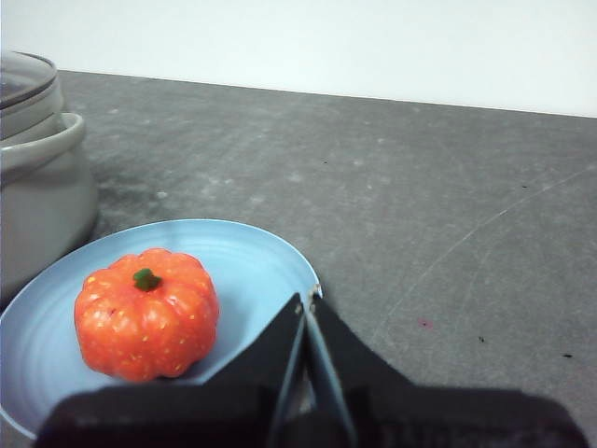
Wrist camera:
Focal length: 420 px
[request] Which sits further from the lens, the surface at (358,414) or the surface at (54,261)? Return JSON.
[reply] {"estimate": "surface at (54,261)"}
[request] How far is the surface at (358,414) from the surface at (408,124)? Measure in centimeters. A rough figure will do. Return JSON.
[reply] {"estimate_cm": 61}
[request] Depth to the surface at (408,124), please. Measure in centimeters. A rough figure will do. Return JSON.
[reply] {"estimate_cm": 63}
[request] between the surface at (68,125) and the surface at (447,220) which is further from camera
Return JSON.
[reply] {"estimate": "surface at (447,220)"}
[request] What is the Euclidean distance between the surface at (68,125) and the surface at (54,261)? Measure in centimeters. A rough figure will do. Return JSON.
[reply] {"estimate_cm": 10}
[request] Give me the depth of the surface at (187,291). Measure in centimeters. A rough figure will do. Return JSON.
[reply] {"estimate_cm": 24}
